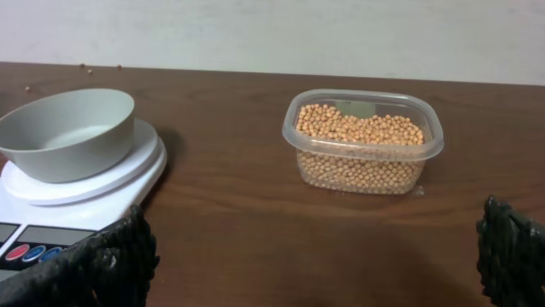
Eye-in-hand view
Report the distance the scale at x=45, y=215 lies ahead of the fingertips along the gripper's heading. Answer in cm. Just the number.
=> 15.4
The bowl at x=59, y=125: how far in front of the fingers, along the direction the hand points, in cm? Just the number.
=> 24.6
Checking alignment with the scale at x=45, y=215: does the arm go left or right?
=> left
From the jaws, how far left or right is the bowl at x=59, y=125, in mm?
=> left: 273
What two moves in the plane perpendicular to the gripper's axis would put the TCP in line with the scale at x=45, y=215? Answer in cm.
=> left: 23.5, down: 12.3
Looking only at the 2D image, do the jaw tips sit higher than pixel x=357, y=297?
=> yes
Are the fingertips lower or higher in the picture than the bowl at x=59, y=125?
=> lower
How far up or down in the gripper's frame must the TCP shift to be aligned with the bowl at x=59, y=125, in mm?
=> down: 79
